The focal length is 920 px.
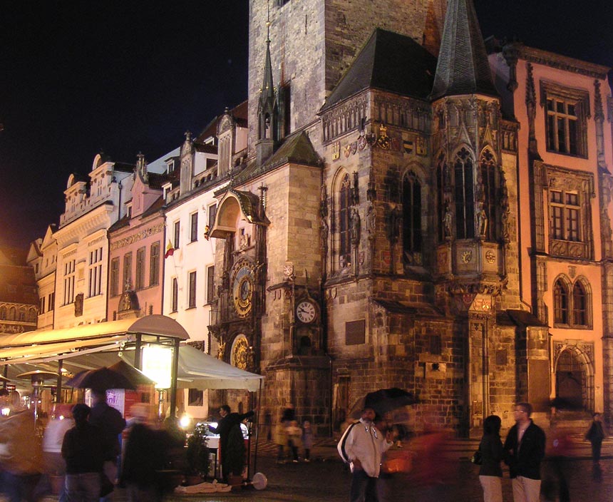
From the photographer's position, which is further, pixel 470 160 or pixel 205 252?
pixel 205 252

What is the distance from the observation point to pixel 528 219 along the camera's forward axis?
32156 millimetres

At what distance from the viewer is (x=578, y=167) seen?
111 ft

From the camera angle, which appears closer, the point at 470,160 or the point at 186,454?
the point at 186,454

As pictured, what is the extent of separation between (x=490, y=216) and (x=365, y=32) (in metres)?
9.16

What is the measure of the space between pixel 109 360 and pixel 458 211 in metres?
13.1

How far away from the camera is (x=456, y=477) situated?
19234 millimetres

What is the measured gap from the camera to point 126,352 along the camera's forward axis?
68.0ft

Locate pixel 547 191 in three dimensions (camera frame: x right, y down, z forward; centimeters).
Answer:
(856, -212, 3281)

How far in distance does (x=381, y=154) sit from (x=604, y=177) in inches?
379

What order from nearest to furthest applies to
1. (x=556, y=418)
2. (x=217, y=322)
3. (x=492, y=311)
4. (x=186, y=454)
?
(x=556, y=418) → (x=186, y=454) → (x=492, y=311) → (x=217, y=322)

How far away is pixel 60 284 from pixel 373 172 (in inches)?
1419

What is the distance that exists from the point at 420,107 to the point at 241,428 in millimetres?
16323

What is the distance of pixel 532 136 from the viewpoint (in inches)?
1292

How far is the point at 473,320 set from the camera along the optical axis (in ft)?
96.6

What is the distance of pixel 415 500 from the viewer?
15266mm

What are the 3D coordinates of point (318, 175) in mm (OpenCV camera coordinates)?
(413, -2663, 32344)

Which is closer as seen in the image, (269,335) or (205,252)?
(269,335)

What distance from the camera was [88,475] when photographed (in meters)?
9.86

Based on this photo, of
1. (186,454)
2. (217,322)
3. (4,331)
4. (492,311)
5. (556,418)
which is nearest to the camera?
(556,418)

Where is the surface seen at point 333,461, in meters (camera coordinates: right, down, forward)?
(0.72, 5.51, 24.11)

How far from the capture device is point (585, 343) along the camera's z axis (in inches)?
1286

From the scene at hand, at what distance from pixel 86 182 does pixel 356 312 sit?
3507 cm
